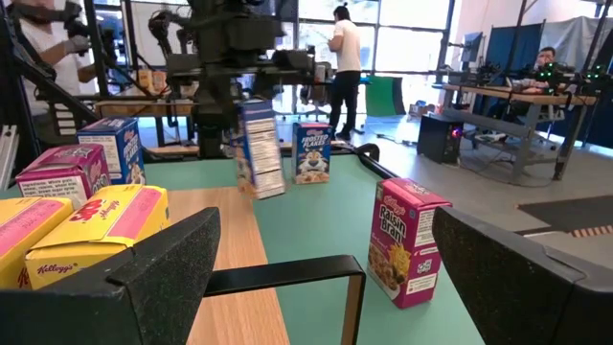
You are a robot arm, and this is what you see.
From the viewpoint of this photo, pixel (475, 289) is 8.6 cm away.
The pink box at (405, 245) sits 31.3 cm from the camera.
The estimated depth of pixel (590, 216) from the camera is 259.0 cm.
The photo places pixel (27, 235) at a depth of 14.5 cm.
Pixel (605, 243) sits 219.3 cm from the camera.
